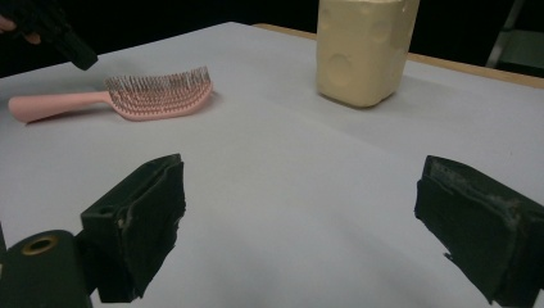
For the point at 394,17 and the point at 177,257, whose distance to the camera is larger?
the point at 394,17
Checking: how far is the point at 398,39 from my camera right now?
275 millimeters
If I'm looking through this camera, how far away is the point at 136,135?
293 millimeters
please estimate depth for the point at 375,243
176 millimeters
